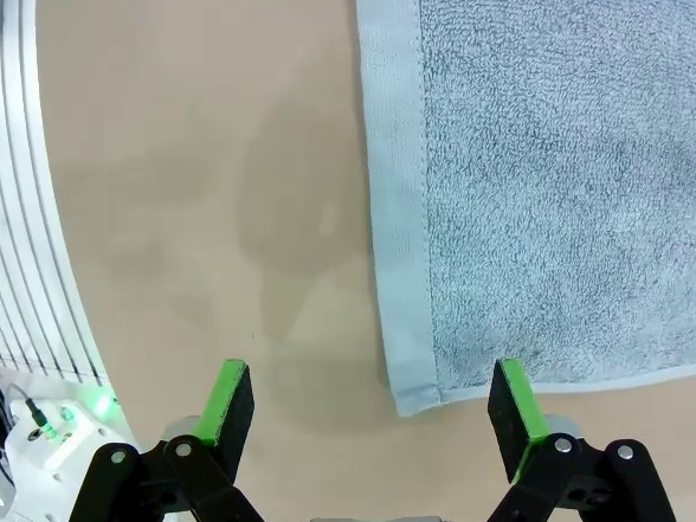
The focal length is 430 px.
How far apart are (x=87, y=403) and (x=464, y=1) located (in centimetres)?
47.1

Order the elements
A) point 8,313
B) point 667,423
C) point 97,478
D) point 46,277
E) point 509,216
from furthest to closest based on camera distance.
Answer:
point 8,313
point 46,277
point 667,423
point 509,216
point 97,478

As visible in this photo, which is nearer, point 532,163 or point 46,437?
point 532,163

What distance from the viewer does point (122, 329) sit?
0.564ft

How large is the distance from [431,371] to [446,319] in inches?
0.94

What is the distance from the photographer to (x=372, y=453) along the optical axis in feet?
0.59

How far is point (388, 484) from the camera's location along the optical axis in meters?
0.19

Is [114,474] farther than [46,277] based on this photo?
No

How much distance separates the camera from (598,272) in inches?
5.34

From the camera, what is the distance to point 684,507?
186 millimetres

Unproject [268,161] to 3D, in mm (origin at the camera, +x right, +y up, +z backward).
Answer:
(-26, 32, -136)

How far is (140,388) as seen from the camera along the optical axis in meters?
0.18

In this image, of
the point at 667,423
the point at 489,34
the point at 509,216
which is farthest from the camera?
the point at 667,423

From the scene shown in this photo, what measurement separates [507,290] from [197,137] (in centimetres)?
11.8

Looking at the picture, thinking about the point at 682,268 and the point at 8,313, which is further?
the point at 8,313

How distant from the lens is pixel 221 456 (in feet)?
0.34

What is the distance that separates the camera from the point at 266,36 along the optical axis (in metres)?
0.12

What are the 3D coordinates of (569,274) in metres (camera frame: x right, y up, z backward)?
(0.078, -0.005, -0.137)

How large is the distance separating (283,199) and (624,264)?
12.3cm

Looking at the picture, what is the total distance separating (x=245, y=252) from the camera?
150 mm

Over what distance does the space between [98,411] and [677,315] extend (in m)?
0.49

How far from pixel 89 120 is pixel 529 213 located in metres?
0.16

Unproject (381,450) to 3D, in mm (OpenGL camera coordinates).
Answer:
(15, -85, -180)
